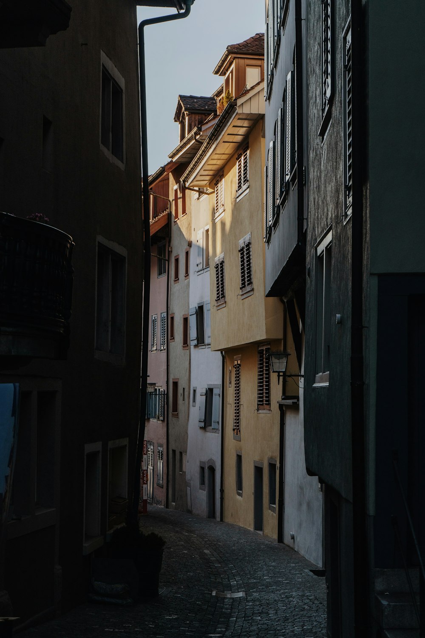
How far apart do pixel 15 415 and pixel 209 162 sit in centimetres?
2261

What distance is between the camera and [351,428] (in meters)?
6.79

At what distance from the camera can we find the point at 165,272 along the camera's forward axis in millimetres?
42188

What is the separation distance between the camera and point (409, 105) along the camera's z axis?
6.78 metres

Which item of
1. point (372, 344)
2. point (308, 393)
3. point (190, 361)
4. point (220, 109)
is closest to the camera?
point (372, 344)

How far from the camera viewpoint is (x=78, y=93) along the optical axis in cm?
1291

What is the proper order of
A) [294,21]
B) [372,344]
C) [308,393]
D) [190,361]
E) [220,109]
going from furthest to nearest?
[190,361] → [220,109] → [294,21] → [308,393] → [372,344]

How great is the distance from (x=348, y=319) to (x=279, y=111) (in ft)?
29.4

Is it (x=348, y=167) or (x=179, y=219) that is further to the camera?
(x=179, y=219)

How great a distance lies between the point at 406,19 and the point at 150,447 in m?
38.1

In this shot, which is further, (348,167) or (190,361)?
(190,361)

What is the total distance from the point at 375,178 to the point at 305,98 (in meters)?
6.24

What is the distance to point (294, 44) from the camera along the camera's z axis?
13.5m

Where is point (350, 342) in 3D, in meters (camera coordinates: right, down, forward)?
(1.09, 0.19, 7.01)

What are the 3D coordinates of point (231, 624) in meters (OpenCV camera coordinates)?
(0.26, 4.07, 11.87)

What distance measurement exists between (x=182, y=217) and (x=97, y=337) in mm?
25496

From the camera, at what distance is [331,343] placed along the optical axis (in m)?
8.69

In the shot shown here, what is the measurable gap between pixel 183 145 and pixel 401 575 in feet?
105

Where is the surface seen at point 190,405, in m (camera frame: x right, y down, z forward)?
(-0.92, 3.57, 36.81)

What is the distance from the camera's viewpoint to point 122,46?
1566 centimetres

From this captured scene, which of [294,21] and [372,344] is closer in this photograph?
[372,344]

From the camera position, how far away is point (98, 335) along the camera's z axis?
1452cm

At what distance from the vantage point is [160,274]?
1705 inches
